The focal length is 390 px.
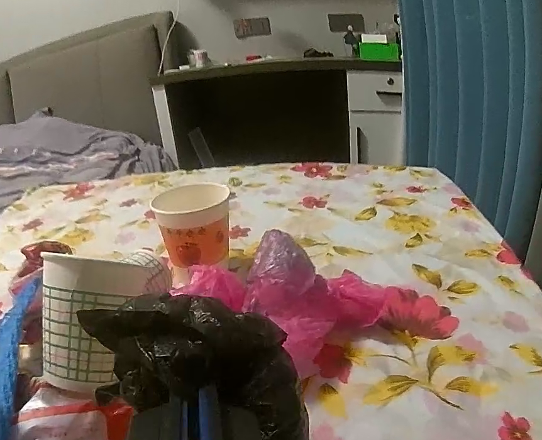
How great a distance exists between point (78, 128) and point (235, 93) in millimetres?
717

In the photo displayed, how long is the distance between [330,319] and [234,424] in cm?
18.2

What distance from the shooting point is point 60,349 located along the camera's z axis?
18.2cm

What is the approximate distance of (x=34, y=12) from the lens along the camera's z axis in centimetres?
169.4

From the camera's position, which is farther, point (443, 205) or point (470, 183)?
point (470, 183)

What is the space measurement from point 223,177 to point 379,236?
30.8cm

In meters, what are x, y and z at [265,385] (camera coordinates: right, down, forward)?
(0.000, 0.050, 0.113)

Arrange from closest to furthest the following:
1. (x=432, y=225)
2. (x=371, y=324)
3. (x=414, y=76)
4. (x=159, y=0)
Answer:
(x=371, y=324) → (x=432, y=225) → (x=414, y=76) → (x=159, y=0)

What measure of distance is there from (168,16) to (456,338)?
187.3 cm

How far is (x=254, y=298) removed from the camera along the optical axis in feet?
0.850

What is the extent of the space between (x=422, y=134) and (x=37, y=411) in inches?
49.94

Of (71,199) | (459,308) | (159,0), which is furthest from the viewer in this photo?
(159,0)

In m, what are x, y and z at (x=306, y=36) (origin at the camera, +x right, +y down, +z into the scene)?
(0.212, -0.918, 1.793)

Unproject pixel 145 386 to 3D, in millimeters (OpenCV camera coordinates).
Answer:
(-36, 49, 103)

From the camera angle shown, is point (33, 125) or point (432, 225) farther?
point (33, 125)

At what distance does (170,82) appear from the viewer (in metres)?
1.376

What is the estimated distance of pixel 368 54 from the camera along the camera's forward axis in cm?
157.8

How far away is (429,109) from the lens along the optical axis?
3.616 ft

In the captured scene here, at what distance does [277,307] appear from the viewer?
252mm

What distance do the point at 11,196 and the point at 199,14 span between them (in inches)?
50.01

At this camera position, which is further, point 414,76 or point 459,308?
point 414,76

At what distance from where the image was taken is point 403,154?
1377 millimetres

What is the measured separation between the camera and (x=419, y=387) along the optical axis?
0.770 ft
